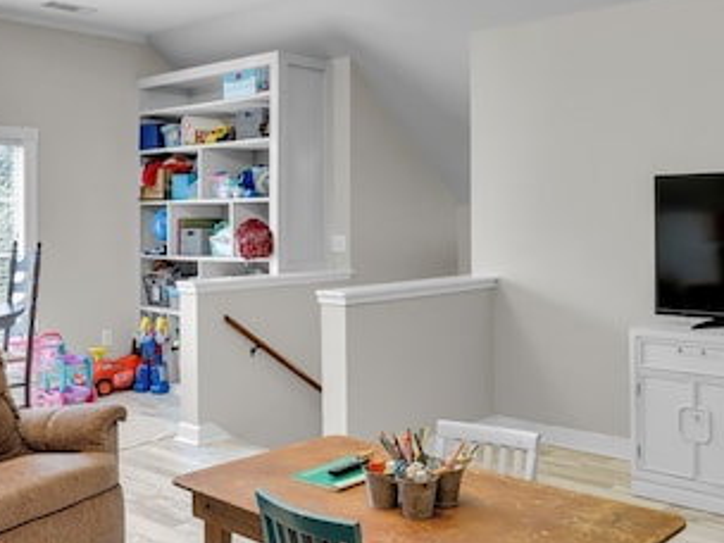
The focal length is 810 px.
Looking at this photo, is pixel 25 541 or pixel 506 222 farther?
pixel 506 222

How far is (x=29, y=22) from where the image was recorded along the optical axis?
20.2 ft

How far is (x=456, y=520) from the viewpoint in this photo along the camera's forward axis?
1955 millimetres

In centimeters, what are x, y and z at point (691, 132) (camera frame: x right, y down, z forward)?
(169, -71, 402)

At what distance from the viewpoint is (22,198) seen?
6.23 metres

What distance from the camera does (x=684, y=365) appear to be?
11.9 ft

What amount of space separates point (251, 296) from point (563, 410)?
2.02 m

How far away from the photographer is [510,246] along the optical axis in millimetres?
4822

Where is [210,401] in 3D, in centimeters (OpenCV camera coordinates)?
(-87, 75, 491)

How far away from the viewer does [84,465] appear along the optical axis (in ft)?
9.76

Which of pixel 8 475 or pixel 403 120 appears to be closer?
pixel 8 475

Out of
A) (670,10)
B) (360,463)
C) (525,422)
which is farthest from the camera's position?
(525,422)

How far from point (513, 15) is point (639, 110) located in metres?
1.06

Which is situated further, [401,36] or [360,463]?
[401,36]

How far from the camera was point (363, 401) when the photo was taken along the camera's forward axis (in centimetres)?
429

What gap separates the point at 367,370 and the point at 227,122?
3.05m

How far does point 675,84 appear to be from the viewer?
4.05 metres

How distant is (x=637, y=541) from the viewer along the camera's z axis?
181 centimetres

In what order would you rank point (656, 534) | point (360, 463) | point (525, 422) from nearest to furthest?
point (656, 534)
point (360, 463)
point (525, 422)

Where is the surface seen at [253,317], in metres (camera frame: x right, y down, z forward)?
(-0.67, 0.28, 5.19)

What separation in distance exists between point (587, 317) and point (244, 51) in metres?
3.52

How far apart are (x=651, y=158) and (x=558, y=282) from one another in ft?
2.91

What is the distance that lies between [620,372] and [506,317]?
0.78 meters
